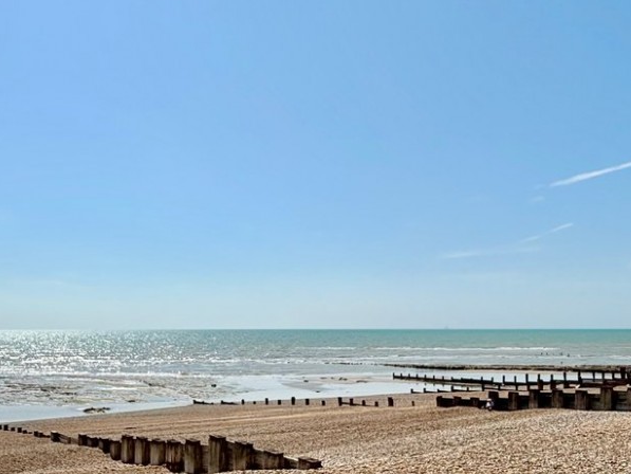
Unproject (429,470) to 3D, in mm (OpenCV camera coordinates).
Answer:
(1795, 3819, 11798)

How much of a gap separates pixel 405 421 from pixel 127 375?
44236mm

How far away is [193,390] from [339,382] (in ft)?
36.3

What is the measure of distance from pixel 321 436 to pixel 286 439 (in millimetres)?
1078

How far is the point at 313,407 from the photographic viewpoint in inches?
1190

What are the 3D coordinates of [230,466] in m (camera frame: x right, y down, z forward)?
(-1.58, 4.28, 13.03)

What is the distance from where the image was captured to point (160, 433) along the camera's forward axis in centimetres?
2231

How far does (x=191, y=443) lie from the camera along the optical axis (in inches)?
518

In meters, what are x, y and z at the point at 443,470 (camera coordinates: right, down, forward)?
(2.01, 3.81, 11.80)

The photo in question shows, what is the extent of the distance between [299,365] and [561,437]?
6046 cm

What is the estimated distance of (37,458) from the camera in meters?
16.0

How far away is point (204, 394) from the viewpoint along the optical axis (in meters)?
44.6

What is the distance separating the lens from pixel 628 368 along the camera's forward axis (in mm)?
48357

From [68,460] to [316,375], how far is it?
45.9 m

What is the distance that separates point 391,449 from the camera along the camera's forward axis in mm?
15288

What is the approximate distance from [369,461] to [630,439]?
5272mm

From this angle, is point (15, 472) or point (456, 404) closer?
point (15, 472)

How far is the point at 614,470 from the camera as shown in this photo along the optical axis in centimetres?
1170

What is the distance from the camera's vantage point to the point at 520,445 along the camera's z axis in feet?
47.2
